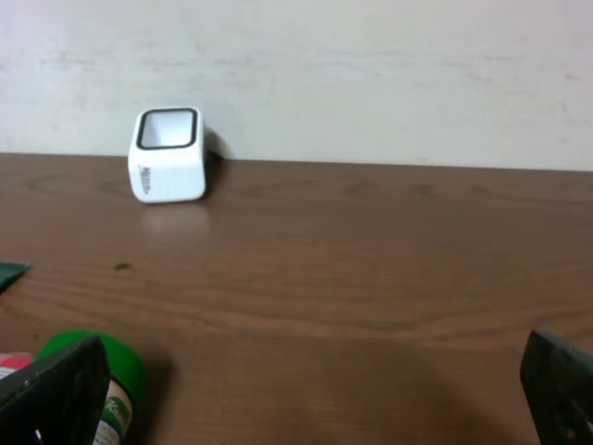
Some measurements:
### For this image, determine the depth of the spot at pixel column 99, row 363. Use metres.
0.091 m

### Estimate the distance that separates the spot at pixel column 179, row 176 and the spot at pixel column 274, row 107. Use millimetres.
176 mm

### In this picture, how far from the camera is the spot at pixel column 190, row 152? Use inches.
19.3 in

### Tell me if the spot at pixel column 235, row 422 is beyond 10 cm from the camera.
yes

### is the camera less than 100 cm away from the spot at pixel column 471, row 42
yes

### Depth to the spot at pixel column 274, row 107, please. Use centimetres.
58.1 cm

